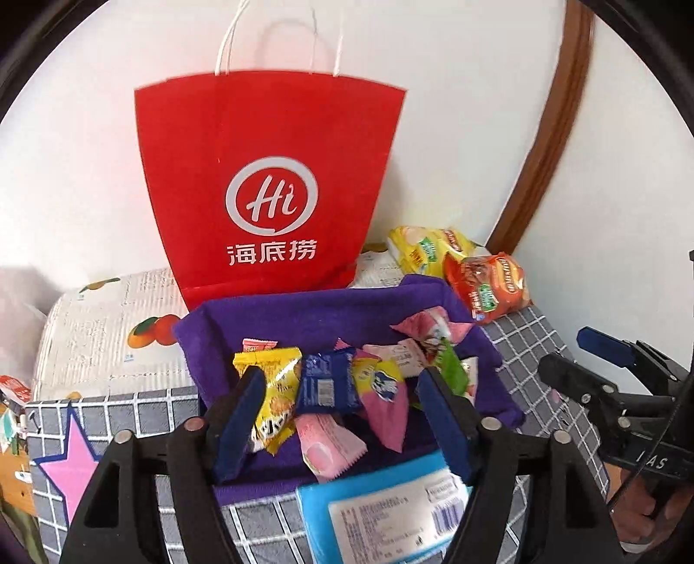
Using the camera axes x forward, y left, z up, what are the x, y, z coordinates of the dark blue snack packet in cm?
20.6, 1.2, -6.7
